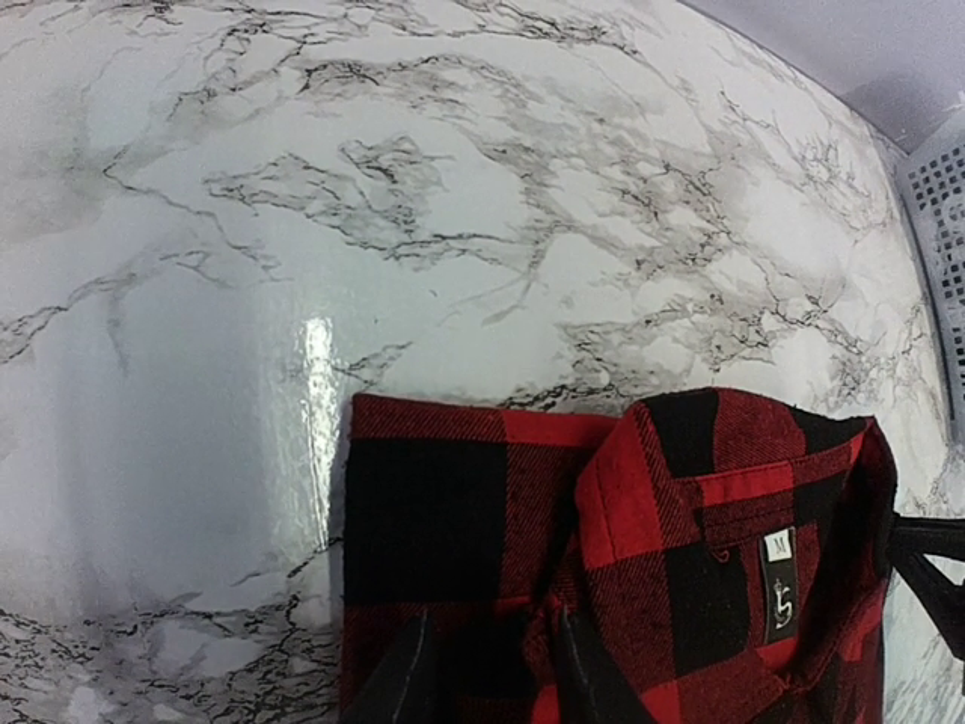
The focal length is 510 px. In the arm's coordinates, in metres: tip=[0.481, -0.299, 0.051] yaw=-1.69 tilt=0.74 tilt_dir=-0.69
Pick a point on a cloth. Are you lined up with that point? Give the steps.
Cloth: pixel (490, 519)
Where the gripper would land, going straight down: (459, 612)
Error right in the picture ~ 0.008 m
Error up in the picture ~ 0.022 m
Picture right, in the arm's axes = (cos(yaw), sin(yaw)) = (cos(-1.69), sin(-1.69)) = (-0.119, -0.993)
Picture up, in the arm's axes = (-sin(yaw), cos(yaw)) = (0.993, -0.119)
Move = error right * picture right + error up * picture up = 0.008 * (-0.119, -0.993) + 0.022 * (0.993, -0.119) = (0.021, -0.011) m
Goal = tip + move = (0.481, -0.299) + (0.021, -0.011) = (0.502, -0.310) m
Distance to move = sqrt(0.021**2 + (-0.011)**2) = 0.024 m
Lined up (within 0.02 m)? 0.024 >= 0.02, so no
